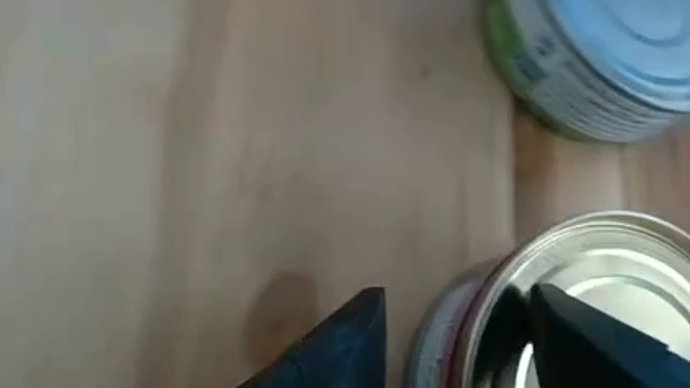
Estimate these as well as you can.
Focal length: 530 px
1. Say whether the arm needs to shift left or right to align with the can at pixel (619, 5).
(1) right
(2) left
1
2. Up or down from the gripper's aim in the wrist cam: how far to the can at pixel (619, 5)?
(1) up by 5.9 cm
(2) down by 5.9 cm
1
